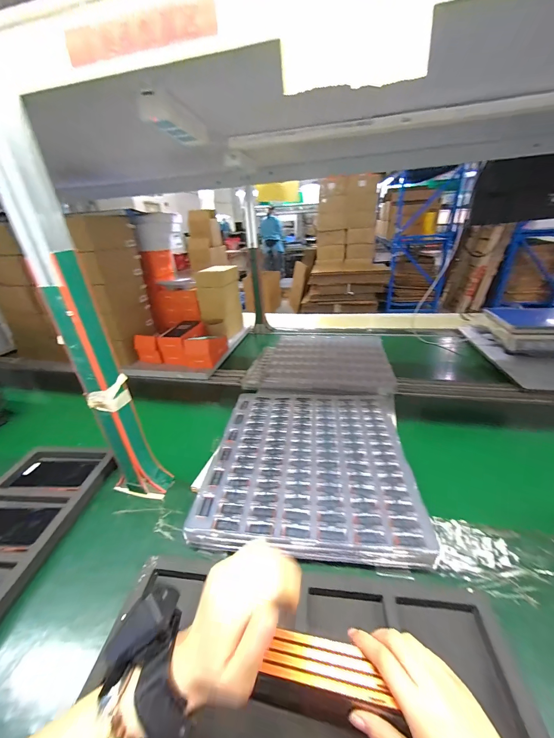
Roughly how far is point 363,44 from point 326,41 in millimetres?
32

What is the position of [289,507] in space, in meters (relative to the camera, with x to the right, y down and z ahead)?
(0.021, 0.237, 0.473)

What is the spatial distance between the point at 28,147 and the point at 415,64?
1.400ft

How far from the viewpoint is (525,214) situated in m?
1.12

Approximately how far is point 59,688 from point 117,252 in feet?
3.45

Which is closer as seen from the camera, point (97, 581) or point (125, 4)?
point (125, 4)

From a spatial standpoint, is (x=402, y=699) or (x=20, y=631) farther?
(x=20, y=631)

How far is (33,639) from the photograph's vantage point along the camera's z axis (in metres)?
0.38

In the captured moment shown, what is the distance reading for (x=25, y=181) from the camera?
32.9 centimetres

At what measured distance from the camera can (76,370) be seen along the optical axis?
0.44m

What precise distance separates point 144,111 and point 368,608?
82.6 centimetres

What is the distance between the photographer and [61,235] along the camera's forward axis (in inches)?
14.55

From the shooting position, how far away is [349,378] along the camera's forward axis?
82.8cm

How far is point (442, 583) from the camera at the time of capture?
38.9 cm

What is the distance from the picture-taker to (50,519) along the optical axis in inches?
20.44

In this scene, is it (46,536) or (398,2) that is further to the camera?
(46,536)

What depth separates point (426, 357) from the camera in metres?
1.44

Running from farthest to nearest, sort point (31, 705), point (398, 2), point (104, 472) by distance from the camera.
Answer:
point (104, 472) > point (31, 705) > point (398, 2)

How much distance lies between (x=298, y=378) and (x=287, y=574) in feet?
2.10

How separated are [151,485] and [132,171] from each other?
130.7cm

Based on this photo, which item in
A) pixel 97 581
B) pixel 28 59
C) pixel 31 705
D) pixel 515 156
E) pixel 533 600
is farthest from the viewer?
pixel 515 156

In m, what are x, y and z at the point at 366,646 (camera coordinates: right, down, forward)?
(0.093, 0.288, 0.286)

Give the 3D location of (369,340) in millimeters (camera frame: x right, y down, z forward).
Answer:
(367, -114, 1099)
